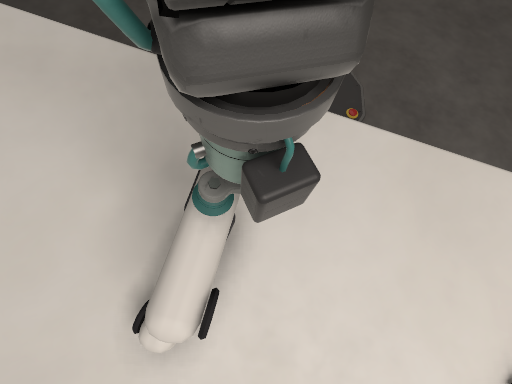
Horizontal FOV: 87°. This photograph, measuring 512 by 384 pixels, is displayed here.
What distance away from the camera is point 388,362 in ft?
1.039

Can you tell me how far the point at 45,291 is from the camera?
12.66 inches

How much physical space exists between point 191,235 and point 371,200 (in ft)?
0.945

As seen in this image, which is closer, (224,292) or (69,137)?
(224,292)

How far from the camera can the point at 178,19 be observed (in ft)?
0.220

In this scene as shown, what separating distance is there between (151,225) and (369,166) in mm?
327

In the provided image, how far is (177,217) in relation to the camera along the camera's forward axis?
365 millimetres

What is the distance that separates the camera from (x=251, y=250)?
0.355 m

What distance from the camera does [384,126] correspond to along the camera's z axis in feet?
4.460

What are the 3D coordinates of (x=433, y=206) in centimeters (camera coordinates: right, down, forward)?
(25.9, 2.1, 39.5)

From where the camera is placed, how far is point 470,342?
330mm

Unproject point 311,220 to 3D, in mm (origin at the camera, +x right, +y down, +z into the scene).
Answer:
(77, 39, 375)

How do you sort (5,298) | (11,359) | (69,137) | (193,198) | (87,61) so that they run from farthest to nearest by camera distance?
(87,61), (69,137), (5,298), (11,359), (193,198)

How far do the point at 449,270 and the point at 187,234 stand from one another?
0.355 m

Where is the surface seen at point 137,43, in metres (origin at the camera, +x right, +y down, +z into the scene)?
(-0.036, -0.045, 0.082)

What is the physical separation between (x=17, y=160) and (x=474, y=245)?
0.650 metres

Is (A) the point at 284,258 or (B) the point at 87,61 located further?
(B) the point at 87,61

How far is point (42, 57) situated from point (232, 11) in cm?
54.7

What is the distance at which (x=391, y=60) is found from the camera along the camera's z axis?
1534 mm

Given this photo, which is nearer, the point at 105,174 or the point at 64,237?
the point at 64,237

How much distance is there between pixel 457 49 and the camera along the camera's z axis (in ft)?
5.256

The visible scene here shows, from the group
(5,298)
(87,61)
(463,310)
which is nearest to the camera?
(5,298)

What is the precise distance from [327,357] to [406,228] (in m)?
0.201
